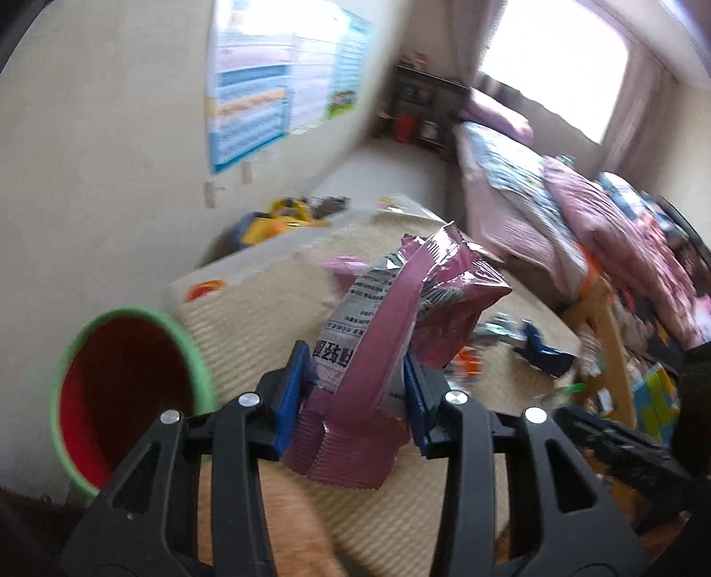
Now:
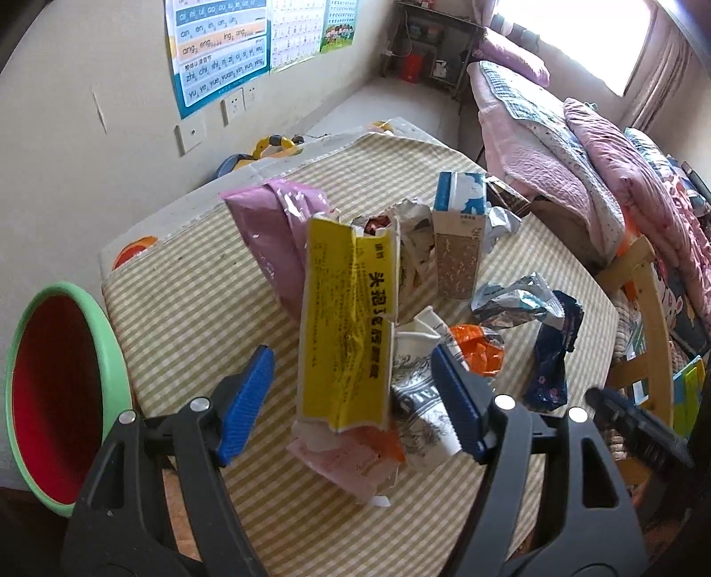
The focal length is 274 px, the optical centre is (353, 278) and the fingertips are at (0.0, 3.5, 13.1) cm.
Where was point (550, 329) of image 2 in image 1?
[516, 350]
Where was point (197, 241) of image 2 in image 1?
[258, 288]
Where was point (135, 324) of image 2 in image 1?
[214, 347]
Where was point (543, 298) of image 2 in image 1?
[508, 329]
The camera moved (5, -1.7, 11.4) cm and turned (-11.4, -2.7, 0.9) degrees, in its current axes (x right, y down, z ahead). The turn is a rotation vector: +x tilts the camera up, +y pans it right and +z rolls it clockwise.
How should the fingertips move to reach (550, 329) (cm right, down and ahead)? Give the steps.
Match in image 1: (516, 350)
Lens distortion: too large to triangulate
Depth by eye ≈ 22.6 cm
Right of the camera ≈ 20.5 cm
Down from the camera ≈ 5.3 cm
From the fingertips = (right, down, depth) − fingertips = (20.5, 5.3, 22.6) − (0.0, 3.5, 13.1) = (20.5, 1.8, 9.5) cm
Between the fingers? no
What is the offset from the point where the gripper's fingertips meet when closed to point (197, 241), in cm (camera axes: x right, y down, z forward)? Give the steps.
Match in image 1: (258, 288)
Lens distortion: too large to triangulate
Depth by eye ≈ 24.6 cm
Right of the camera ≈ -16.0 cm
Down from the camera ≈ -3.8 cm
From the fingertips = (right, down, depth) − fingertips = (-16.0, -3.8, 24.6) − (0.0, 3.5, 13.1) = (-16.0, -7.3, 11.5) cm
Between the fingers? no
